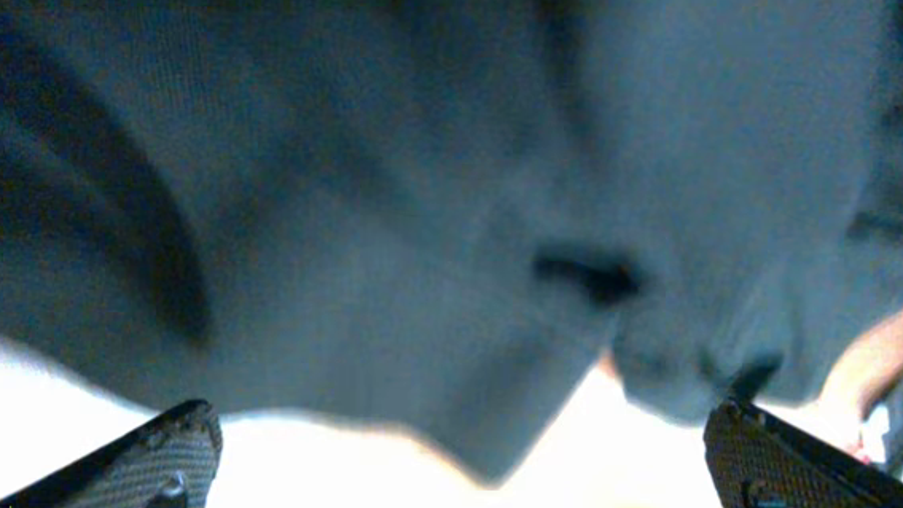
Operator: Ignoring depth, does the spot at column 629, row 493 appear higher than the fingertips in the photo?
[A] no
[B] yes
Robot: [A] no
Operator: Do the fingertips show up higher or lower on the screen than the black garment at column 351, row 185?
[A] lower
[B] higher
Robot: [A] lower
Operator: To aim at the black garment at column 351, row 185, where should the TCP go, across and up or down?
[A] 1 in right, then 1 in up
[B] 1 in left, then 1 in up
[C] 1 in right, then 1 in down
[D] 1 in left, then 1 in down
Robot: [B] 1 in left, then 1 in up
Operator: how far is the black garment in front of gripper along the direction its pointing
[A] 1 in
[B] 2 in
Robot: [B] 2 in
